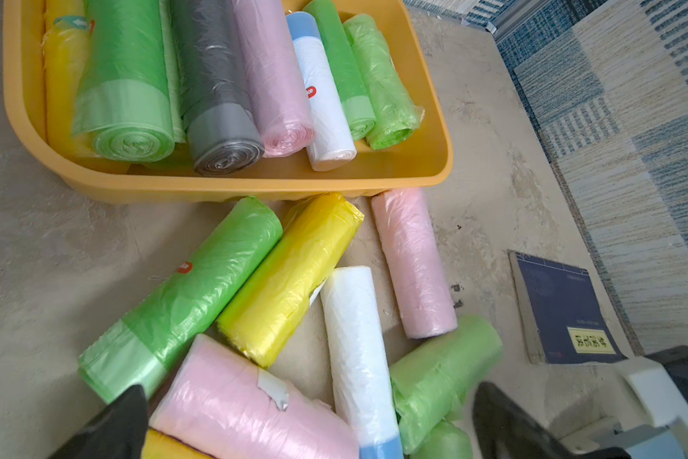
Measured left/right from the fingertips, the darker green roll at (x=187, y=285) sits 7.9 cm left.
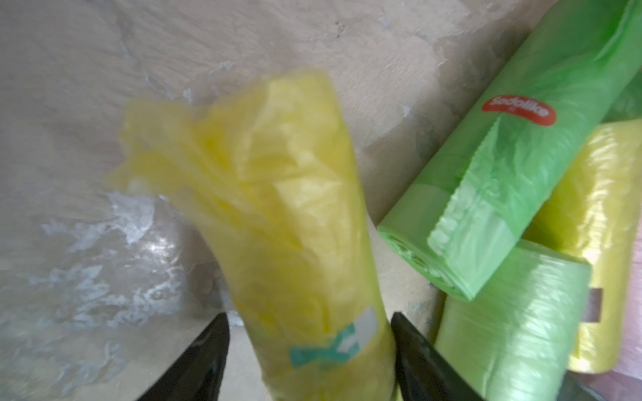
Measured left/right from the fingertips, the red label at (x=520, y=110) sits 8.5 cm right.
